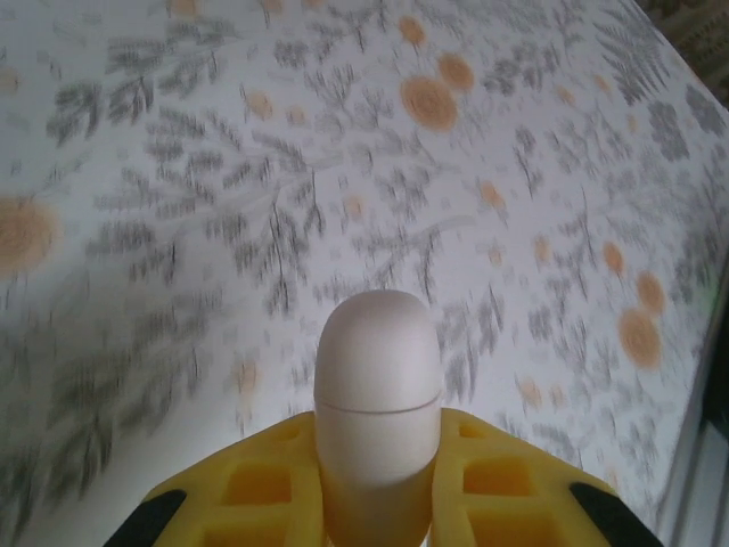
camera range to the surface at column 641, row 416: 264 millimeters
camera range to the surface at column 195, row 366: 168 millimeters
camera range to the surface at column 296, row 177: 214 millimeters
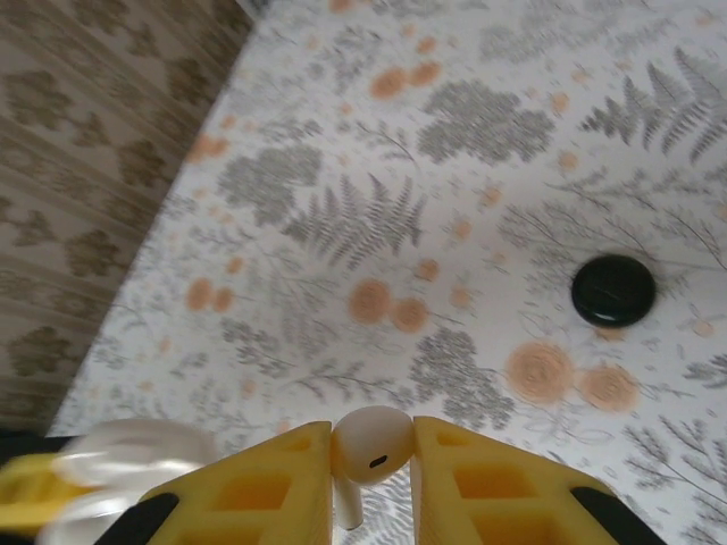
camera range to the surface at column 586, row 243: 312 millimeters
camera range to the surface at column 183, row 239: 540 millimeters
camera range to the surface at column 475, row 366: 318 millimeters
